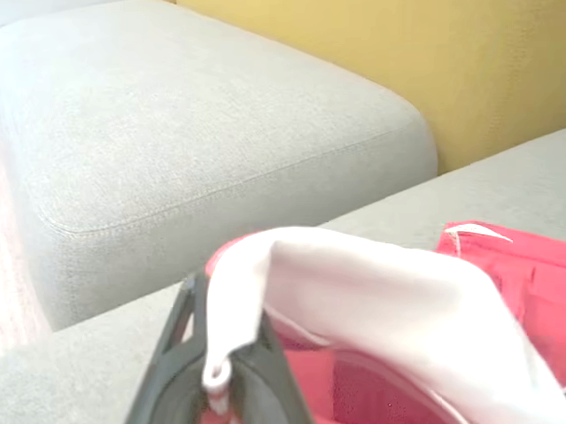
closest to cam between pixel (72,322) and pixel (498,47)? Pixel (72,322).
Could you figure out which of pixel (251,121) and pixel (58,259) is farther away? Pixel (251,121) is further away.
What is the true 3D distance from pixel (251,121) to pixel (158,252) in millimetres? Estimated: 213mm.
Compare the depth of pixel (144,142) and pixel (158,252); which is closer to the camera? pixel (158,252)
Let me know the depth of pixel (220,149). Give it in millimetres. Roughly 516mm.
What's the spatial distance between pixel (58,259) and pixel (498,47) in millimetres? It's about 594mm.
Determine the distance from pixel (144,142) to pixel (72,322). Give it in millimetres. ~228mm
